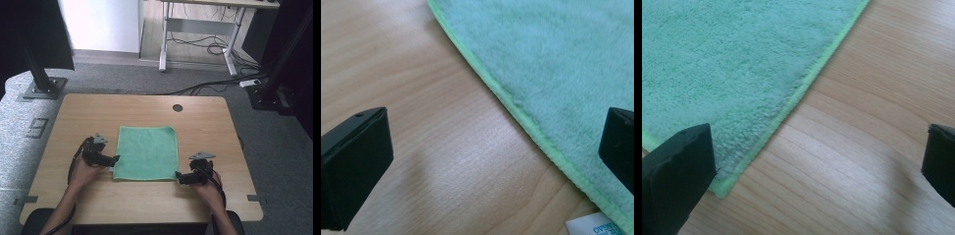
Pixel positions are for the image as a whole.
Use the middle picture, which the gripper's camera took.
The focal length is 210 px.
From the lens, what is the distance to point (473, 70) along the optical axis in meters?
0.14

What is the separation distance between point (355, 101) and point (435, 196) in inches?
3.05

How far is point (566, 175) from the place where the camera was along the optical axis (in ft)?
0.36

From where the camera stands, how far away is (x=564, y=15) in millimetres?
164

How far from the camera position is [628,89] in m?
0.13

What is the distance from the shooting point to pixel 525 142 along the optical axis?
0.12 metres

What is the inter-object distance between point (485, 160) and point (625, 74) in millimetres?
111

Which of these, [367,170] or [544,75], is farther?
[544,75]

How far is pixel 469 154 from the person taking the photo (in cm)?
11.7

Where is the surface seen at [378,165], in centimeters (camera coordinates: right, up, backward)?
(-3.6, -1.7, -7.7)

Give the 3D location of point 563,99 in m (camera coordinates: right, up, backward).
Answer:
(0.054, 0.011, -0.131)

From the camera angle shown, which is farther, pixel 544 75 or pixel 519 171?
pixel 544 75

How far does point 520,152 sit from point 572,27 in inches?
4.28

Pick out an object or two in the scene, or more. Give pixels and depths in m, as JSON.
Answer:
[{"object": "white label", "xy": [590, 225], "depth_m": 0.101}]

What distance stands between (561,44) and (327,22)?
177 mm

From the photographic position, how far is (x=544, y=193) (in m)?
0.11

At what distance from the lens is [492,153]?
11.7cm

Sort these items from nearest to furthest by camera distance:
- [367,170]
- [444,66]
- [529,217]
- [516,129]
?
[367,170] → [529,217] → [516,129] → [444,66]
